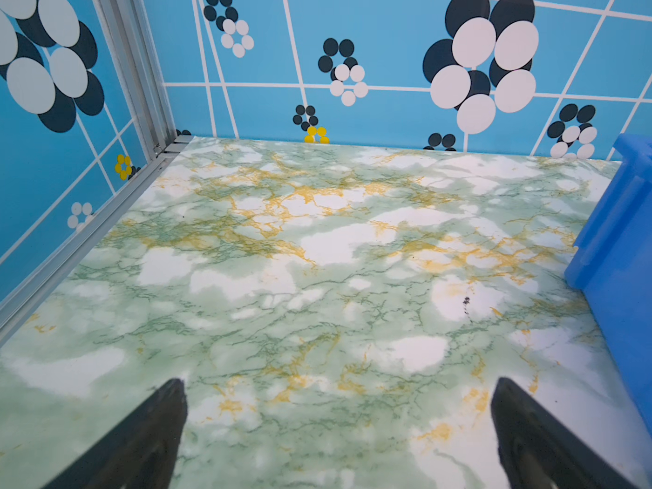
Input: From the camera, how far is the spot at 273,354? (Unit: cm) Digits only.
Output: 22.0
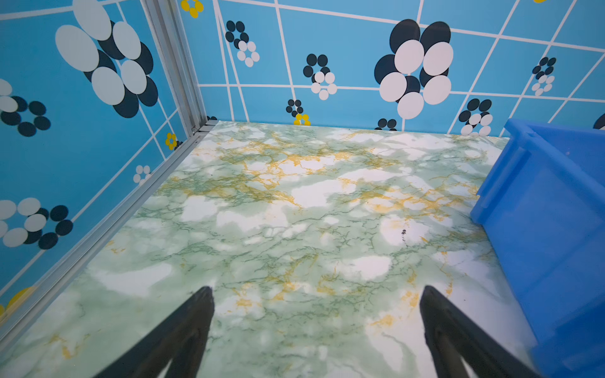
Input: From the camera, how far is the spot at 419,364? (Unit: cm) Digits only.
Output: 15.8
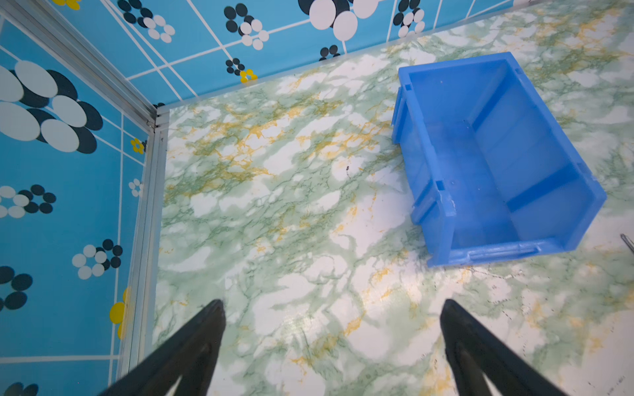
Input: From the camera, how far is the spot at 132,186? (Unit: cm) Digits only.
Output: 41.2
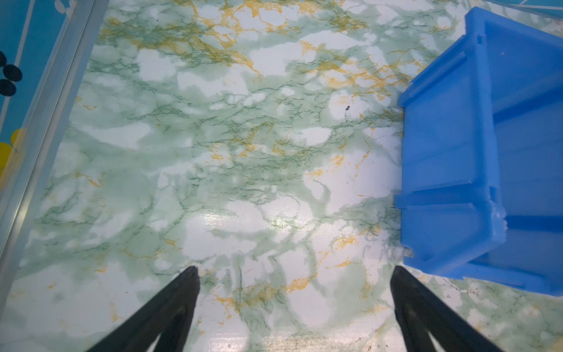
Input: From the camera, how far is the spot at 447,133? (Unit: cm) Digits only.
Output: 20.3
